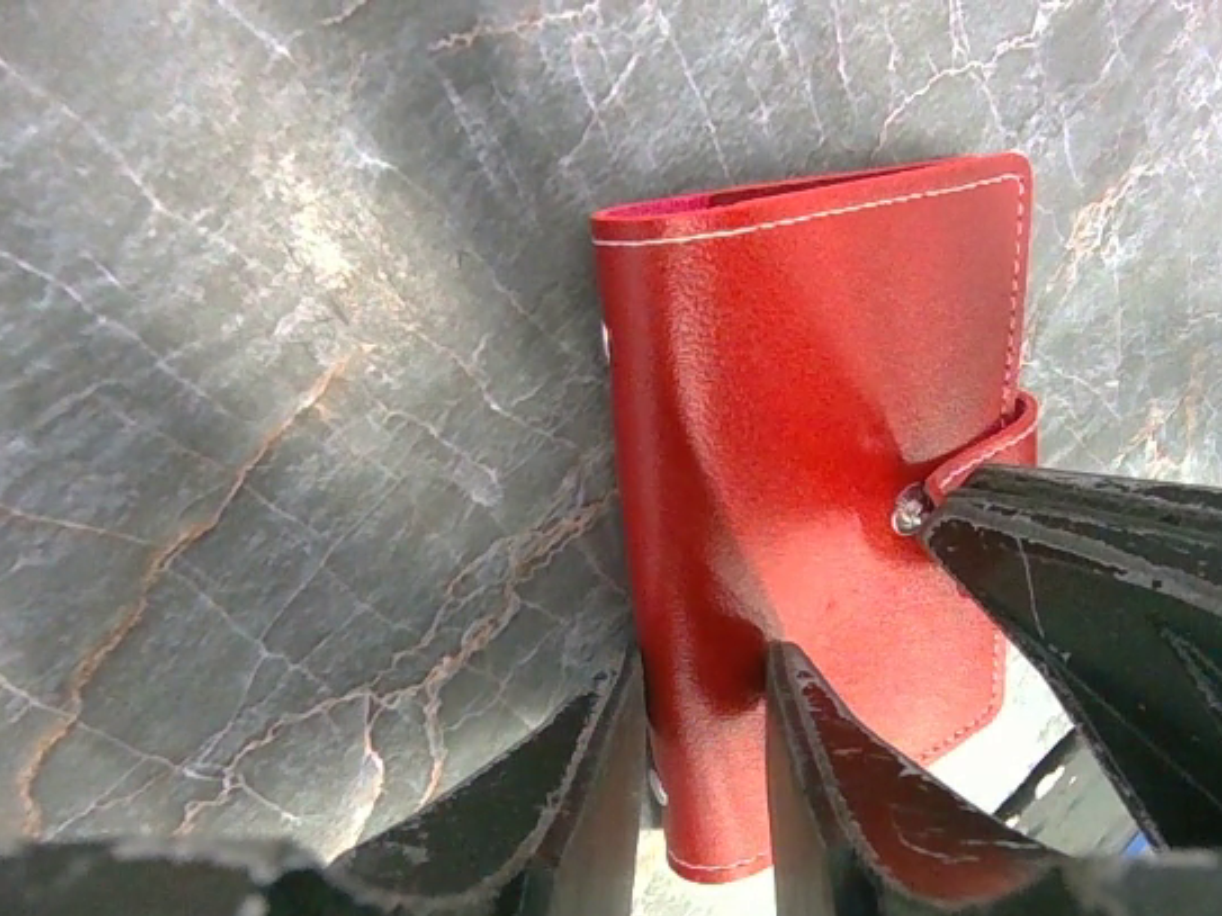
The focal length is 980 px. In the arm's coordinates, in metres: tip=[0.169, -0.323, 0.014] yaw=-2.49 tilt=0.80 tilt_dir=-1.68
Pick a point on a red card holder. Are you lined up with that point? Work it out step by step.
Red card holder: at (811, 298)
Spot straight below the gripper: (697, 664)
Error right in the picture ≈ 0.013 m
Error up in the picture ≈ 0.054 m
Picture right, in the arm's axes = (cos(yaw), sin(yaw)) = (cos(-2.49), sin(-2.49)) = (-0.795, -0.606)
Picture up, in the arm's axes = (-sin(yaw), cos(yaw)) = (0.606, -0.795)
Move = error right × picture right + error up × picture up = 0.013 × (-0.795, -0.606) + 0.054 × (0.606, -0.795) = (0.022, -0.051) m
New position = tip + move = (0.169, -0.323) + (0.022, -0.051) = (0.191, -0.374) m
Length of the move = √(0.022² + (-0.051)²) = 0.056 m
Lined up (within 0.02 m)? 0.056 ≥ 0.02, so no
